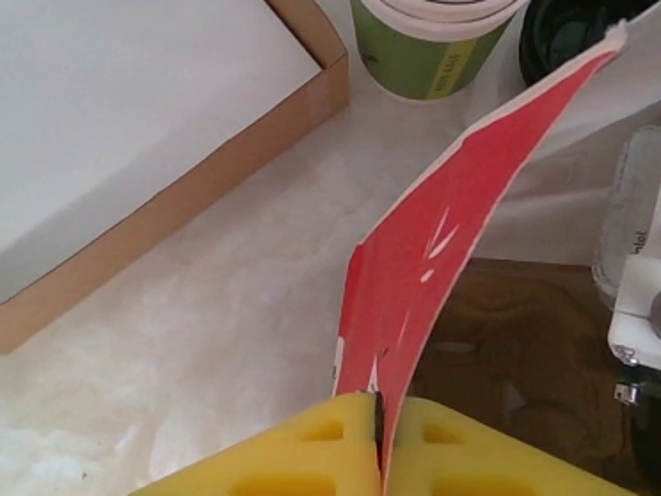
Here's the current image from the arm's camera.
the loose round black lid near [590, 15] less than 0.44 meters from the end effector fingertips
yes
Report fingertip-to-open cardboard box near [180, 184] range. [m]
0.219 meters
